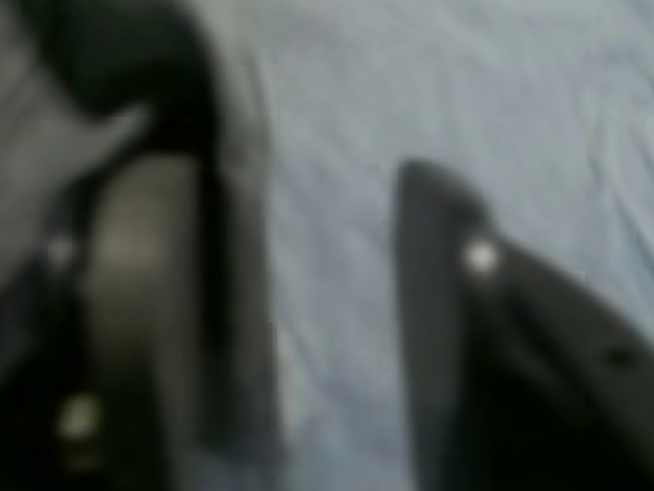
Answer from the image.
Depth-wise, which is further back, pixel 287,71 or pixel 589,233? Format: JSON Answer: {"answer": "pixel 589,233"}
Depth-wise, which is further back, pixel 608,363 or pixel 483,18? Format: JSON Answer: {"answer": "pixel 483,18"}
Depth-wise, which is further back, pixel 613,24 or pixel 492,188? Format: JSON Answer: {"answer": "pixel 613,24"}
